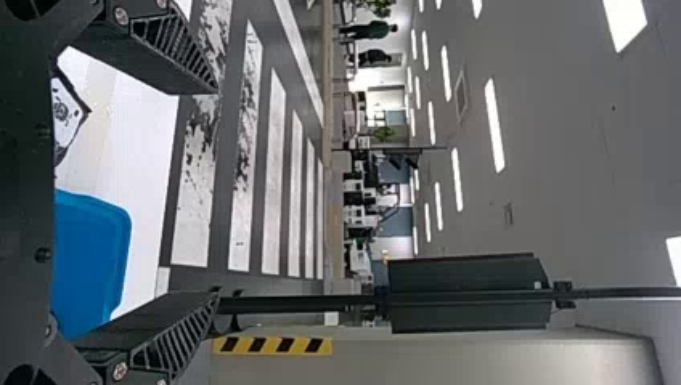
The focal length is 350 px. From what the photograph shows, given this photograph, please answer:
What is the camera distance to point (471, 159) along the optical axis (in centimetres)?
601.7

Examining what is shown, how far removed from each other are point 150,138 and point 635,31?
267.2cm

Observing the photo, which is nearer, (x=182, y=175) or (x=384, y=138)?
(x=182, y=175)

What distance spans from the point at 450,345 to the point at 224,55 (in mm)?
2615

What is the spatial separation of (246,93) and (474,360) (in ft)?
8.91

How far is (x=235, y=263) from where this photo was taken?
2741 millimetres

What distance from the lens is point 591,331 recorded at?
2.45 metres

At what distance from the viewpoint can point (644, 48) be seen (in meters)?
2.01

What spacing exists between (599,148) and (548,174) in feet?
2.69

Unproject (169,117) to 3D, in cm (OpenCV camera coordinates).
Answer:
(-34.0, -14.1, 66.9)

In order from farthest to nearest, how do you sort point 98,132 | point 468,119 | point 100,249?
point 468,119 → point 98,132 → point 100,249

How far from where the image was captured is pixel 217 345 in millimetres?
2300

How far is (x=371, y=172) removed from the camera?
407.26 inches

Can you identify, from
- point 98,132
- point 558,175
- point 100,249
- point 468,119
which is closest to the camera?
point 100,249

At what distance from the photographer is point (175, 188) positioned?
197.9cm

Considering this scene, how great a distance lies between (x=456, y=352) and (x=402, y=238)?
9.02m

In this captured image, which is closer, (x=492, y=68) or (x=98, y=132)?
(x=98, y=132)

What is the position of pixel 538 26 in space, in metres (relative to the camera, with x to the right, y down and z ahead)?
(1.860, -1.589, 3.334)

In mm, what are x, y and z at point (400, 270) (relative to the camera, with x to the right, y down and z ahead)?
(261, 380, 1663)

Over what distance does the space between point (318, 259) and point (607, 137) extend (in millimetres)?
4843

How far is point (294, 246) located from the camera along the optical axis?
4590 millimetres

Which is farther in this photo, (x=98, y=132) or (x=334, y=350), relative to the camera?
(x=334, y=350)

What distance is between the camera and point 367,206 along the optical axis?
1058.9 centimetres
